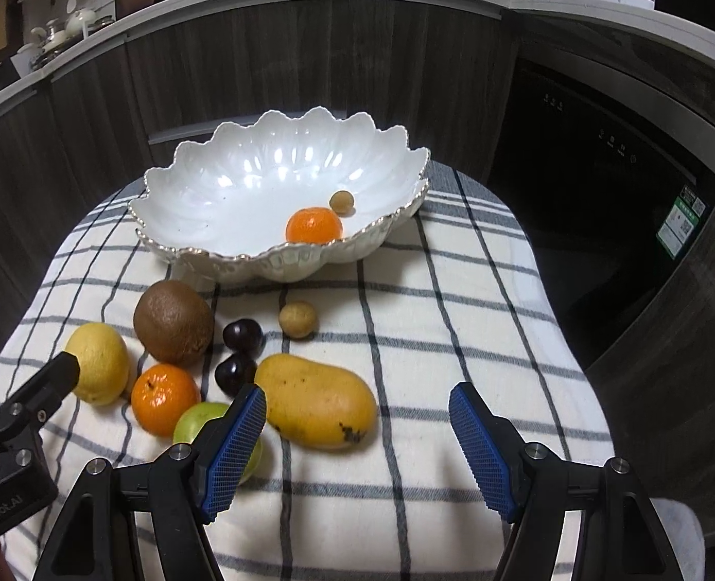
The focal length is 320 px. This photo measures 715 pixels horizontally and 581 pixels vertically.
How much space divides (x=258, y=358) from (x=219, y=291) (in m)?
0.080

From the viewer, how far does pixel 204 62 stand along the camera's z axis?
57.4 centimetres

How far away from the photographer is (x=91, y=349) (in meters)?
0.150

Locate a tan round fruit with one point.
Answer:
(297, 319)

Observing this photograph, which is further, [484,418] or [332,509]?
[332,509]

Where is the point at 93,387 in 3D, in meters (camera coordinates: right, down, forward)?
(-0.171, 0.060, 0.145)

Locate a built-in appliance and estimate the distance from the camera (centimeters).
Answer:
(610, 170), 34.0 centimeters

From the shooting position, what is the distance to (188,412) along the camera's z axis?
0.139 m

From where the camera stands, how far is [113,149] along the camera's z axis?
2.309 feet

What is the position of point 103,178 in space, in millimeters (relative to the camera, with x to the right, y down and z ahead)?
(-858, -392, 769)

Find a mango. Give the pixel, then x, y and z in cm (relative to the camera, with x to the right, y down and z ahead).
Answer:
(315, 400), at (-2.2, 5.6, 15.5)

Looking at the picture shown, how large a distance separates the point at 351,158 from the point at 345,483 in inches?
13.01

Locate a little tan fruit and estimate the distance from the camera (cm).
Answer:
[341, 203], 28.7 cm

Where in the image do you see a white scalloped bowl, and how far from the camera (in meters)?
(229, 191), 0.339 meters

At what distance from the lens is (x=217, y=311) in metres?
0.235

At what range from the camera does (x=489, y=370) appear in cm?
20.4

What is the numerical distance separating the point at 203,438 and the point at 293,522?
10.2 cm

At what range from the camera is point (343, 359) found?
211 mm

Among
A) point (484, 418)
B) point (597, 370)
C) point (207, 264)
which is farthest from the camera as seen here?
point (597, 370)

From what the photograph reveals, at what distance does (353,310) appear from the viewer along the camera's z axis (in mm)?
240

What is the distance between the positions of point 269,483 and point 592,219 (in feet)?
1.805

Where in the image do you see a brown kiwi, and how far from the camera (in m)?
[173,322], 0.176 m

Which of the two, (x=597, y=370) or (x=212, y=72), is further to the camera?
(x=212, y=72)
